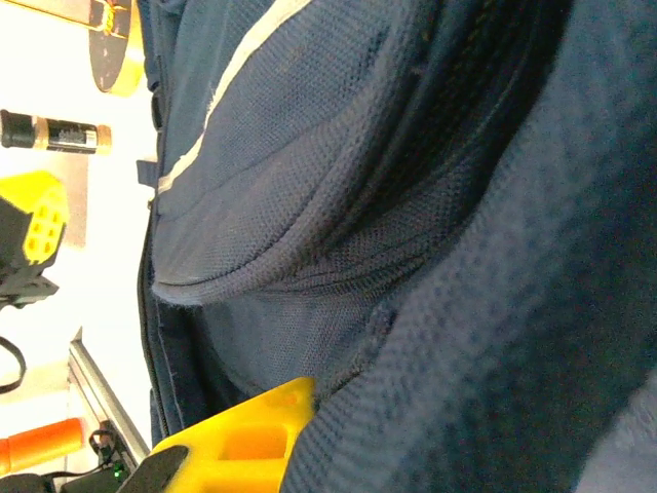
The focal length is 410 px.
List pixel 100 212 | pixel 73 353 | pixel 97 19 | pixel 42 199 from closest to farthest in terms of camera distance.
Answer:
pixel 42 199
pixel 97 19
pixel 100 212
pixel 73 353

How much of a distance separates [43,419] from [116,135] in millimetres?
532

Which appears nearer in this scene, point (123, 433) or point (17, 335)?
point (123, 433)

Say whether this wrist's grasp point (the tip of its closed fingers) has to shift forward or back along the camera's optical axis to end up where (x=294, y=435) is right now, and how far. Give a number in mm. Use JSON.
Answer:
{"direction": "back", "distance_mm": 24}

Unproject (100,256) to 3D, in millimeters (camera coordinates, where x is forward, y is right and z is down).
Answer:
(542, -308, 9)

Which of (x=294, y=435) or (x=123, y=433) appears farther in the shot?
(x=123, y=433)

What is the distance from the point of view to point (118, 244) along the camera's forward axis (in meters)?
0.483

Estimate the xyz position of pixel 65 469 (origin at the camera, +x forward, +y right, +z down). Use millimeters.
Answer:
(700, -460, 385)

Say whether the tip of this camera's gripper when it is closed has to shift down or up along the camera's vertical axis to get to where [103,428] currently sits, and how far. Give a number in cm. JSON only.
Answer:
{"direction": "down", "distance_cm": 19.9}

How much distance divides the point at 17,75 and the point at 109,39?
222 millimetres

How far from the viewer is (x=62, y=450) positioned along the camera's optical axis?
0.609 meters

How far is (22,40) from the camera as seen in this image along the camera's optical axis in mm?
536

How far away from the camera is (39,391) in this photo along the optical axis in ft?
2.191

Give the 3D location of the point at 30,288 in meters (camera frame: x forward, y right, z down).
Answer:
(0.292, -0.217, 0.028)

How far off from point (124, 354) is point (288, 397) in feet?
1.552

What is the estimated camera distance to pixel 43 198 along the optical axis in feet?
0.924

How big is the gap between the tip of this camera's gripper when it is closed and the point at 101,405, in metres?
0.592

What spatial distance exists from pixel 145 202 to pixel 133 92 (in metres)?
0.119

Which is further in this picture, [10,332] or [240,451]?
[10,332]

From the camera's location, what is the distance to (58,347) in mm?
669

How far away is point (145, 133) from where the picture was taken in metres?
0.406

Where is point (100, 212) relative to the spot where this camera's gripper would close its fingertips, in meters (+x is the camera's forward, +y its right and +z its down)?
(0.441, -0.304, -0.086)

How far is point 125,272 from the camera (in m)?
0.465

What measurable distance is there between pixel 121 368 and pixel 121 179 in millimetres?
227

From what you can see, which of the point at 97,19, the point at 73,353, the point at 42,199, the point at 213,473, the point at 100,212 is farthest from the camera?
the point at 73,353

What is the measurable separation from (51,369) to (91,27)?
0.544 m

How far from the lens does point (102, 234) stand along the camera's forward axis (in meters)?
0.530
